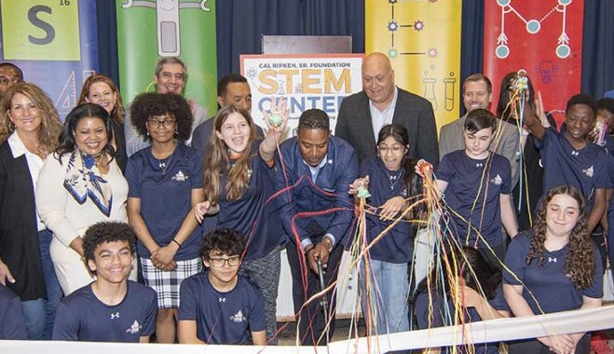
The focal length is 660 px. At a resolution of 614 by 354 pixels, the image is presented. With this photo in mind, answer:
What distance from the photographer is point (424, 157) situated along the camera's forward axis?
3829mm

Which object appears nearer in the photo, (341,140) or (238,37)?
(341,140)

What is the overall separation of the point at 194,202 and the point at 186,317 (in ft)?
1.89

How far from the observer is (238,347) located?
2.59m

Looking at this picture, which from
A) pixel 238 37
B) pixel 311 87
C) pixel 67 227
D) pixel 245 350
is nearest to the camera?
pixel 245 350

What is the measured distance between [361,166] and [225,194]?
74 centimetres

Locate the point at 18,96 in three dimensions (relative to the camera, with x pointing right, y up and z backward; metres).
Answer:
(-1.41, 0.39, -3.25)

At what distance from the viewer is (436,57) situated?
638cm

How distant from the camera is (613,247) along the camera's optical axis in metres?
3.51

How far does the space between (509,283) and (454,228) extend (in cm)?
40

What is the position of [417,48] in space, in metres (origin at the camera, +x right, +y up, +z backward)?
(1.08, 1.25, -6.37)

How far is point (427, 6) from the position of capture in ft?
20.8

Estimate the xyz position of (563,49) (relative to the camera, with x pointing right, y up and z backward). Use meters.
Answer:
(2.59, 1.28, -6.57)

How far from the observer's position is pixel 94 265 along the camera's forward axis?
112 inches

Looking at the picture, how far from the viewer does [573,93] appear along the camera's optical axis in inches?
257

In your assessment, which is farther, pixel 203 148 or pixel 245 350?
pixel 203 148

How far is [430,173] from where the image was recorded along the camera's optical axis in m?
2.50

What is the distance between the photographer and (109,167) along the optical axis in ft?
10.6

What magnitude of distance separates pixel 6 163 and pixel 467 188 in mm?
2224

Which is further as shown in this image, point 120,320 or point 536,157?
point 536,157

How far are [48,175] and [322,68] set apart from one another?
2.39 m

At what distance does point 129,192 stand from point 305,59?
2.06m

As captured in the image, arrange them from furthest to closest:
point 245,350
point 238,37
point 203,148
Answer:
point 238,37 → point 203,148 → point 245,350
